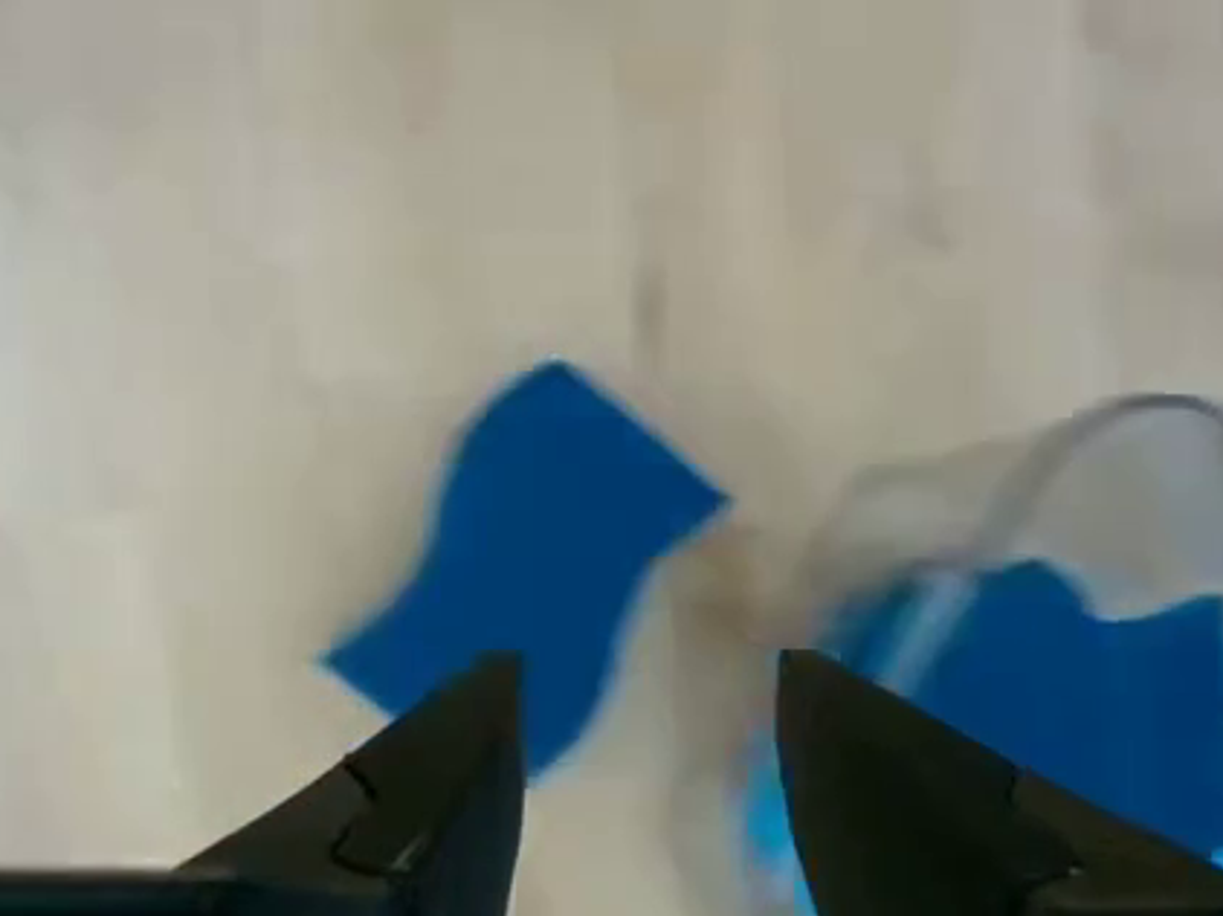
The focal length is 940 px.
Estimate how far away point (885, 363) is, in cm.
27.8
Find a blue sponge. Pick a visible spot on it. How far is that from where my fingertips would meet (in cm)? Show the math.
Where the fingertips would meet: pixel (657, 695), depth ≈ 11.0 cm
Blue sponge: pixel (572, 502), depth ≈ 26.0 cm
Forward = object depth - fingertip depth = 26.0 - 11.0 = 15.0 cm
Right of the fingertips ≈ -1.0 cm
Down from the fingertips ≈ -2.7 cm
Distance = √(forward² + right² + down²) = √(15.0² + (-1.0)² + (-2.7)²) = 15.3 cm
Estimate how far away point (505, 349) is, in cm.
26.7
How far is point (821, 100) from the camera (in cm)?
27.2
